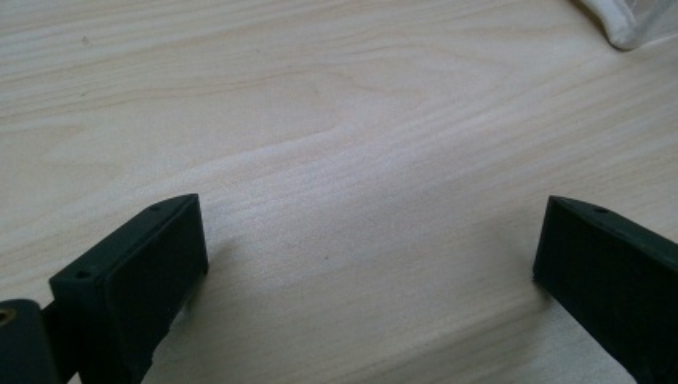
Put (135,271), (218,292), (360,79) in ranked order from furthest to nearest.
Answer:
1. (360,79)
2. (218,292)
3. (135,271)

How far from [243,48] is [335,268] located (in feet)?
0.310

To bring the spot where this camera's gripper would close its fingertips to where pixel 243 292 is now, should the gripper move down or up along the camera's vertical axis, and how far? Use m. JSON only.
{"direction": "down", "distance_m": 0.020}

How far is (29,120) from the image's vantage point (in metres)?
0.122

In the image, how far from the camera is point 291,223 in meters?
0.105

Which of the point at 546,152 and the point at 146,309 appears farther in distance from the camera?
the point at 546,152

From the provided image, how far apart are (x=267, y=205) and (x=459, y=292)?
0.061 m

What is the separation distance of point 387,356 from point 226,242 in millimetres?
55

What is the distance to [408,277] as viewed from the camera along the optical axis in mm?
98

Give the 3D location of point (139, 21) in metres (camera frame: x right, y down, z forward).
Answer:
(-0.083, -0.071, 0.144)

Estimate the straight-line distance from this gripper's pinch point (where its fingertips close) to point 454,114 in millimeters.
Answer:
48

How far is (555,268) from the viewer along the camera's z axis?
3.10 inches

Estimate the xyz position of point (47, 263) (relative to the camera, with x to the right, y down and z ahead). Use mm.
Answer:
(-85, 21, 100)

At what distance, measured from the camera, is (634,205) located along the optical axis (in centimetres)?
10.7

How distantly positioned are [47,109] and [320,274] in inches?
4.57

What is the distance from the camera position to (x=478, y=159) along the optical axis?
115mm

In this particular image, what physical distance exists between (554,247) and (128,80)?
5.86 inches

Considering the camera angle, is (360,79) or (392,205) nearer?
(392,205)

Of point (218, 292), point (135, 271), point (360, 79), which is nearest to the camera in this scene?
point (135, 271)

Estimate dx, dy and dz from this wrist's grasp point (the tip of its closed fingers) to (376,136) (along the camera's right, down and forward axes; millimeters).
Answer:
(3, -26, 5)

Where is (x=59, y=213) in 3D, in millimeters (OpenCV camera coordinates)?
(-87, 7, 107)

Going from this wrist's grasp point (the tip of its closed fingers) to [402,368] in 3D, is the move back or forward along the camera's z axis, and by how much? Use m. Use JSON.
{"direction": "back", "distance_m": 0.026}

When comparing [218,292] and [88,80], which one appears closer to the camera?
[218,292]

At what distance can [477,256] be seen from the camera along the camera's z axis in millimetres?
100

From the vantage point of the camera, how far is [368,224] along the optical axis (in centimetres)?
10.5

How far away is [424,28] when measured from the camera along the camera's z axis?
14.1cm

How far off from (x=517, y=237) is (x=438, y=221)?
23 millimetres
